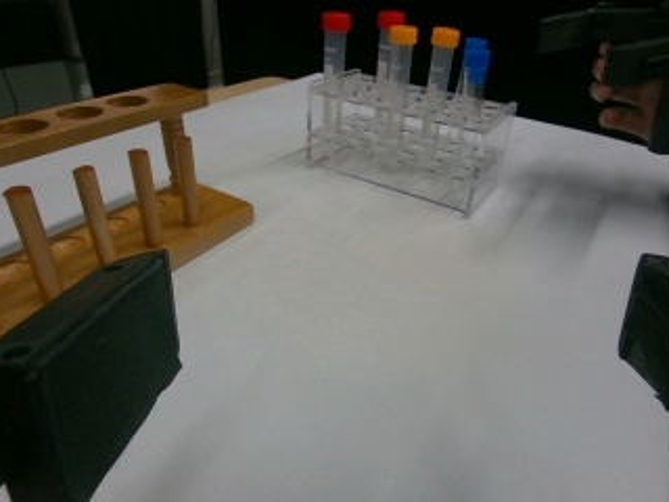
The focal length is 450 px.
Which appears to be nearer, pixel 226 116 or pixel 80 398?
pixel 80 398

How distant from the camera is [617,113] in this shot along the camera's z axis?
37.9 cm

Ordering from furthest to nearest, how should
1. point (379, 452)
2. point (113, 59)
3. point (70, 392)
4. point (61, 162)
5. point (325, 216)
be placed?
point (113, 59), point (61, 162), point (325, 216), point (379, 452), point (70, 392)

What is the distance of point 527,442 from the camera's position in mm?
188

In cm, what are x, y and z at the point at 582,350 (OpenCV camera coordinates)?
(13.2, 5.3, 23.4)

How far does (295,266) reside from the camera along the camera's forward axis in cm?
28.6

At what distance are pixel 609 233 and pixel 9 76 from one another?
5.950ft

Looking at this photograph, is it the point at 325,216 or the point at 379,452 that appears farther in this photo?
the point at 325,216

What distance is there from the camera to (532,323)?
0.250 meters

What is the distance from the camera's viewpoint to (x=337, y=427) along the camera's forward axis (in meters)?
0.191

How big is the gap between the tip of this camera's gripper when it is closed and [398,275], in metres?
0.172

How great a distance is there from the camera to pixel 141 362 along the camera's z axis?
2.81 inches

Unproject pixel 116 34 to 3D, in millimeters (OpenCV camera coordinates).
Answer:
(-997, -991, 2099)

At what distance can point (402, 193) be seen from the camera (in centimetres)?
37.6

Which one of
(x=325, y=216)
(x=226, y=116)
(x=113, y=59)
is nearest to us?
(x=325, y=216)

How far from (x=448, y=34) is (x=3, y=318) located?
33.9 cm

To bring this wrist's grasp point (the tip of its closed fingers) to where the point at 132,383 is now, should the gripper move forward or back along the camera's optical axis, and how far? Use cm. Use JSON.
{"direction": "back", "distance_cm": 4.2}

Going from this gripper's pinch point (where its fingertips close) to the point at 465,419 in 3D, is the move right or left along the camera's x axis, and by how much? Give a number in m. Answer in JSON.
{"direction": "right", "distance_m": 0.042}

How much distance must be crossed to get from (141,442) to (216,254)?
13.2 cm

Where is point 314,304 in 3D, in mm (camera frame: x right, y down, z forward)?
(-11, 30, 256)

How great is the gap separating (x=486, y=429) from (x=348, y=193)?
225 millimetres

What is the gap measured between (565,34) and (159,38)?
2.369 metres

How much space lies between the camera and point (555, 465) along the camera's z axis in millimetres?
179

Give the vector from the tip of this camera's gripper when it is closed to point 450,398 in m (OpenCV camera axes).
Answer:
(0.038, 0.061, 0.094)

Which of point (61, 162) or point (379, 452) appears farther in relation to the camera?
point (61, 162)

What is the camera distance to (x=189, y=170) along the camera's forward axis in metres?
0.268

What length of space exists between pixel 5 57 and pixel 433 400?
1990mm
